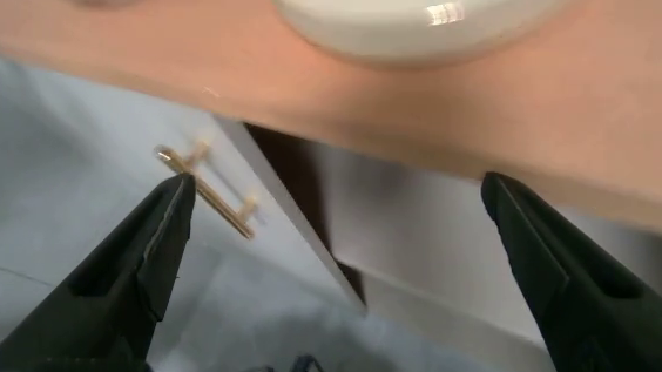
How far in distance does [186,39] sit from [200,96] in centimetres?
4.1

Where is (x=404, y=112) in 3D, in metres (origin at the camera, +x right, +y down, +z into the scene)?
(0.026, -0.026, 0.138)

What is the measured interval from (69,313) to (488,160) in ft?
0.383

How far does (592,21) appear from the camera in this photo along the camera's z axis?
0.142 meters

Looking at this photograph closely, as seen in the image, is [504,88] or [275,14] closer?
[504,88]

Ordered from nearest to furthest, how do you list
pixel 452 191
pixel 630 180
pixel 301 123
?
1. pixel 630 180
2. pixel 301 123
3. pixel 452 191

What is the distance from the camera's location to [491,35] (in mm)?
134

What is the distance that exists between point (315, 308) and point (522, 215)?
0.854 m

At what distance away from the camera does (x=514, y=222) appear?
107 millimetres

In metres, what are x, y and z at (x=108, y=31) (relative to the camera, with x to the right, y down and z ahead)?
(-0.127, -0.089, 0.213)

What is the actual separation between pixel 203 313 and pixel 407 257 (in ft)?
2.233

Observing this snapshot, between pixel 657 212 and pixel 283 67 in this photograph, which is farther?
pixel 283 67

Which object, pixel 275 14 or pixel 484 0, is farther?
pixel 275 14

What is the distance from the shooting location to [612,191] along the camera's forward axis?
0.110 meters

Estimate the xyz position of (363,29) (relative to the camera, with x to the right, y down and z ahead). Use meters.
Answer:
(0.011, -0.055, 0.135)

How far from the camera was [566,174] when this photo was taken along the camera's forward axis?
113mm

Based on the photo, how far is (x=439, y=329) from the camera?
0.682m

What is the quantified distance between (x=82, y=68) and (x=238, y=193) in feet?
0.559

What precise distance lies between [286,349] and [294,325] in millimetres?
54

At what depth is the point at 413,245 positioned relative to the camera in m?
0.493

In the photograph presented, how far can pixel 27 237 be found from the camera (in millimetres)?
567

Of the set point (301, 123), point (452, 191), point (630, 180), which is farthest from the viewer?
point (452, 191)

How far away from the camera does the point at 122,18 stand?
0.713 ft
